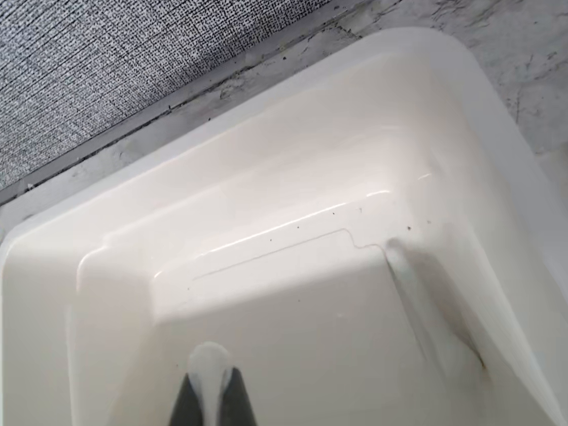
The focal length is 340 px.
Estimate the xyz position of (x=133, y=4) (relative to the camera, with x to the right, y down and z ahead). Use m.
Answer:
(-0.156, -0.203, 0.320)

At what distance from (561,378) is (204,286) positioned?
0.272 meters

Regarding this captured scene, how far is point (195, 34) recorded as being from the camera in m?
0.377

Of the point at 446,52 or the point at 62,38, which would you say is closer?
the point at 446,52

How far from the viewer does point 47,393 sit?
0.746ft

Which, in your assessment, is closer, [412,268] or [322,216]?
[412,268]

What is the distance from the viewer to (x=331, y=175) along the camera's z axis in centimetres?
29.0

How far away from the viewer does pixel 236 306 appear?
1.137 ft

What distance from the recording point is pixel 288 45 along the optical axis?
386 millimetres

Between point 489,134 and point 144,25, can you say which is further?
point 144,25

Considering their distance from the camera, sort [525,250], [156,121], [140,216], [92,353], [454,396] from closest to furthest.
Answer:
[525,250] → [140,216] → [92,353] → [454,396] → [156,121]

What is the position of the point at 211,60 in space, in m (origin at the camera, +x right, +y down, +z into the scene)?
(-0.093, -0.180, 0.412)

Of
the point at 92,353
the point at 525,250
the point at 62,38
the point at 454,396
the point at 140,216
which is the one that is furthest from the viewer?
the point at 62,38

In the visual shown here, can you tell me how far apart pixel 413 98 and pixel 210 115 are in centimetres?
26.0

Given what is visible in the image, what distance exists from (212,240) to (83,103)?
0.264 metres

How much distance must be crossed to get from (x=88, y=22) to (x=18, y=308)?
27.7 centimetres

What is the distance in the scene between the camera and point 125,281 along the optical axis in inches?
13.11

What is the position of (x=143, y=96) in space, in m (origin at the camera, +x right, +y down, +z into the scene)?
(-0.194, -0.150, 0.431)

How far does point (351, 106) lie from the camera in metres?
0.205

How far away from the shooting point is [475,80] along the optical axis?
15.7 cm

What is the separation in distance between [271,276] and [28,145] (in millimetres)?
420

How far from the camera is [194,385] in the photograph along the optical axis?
0.085m

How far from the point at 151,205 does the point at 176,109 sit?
235 mm
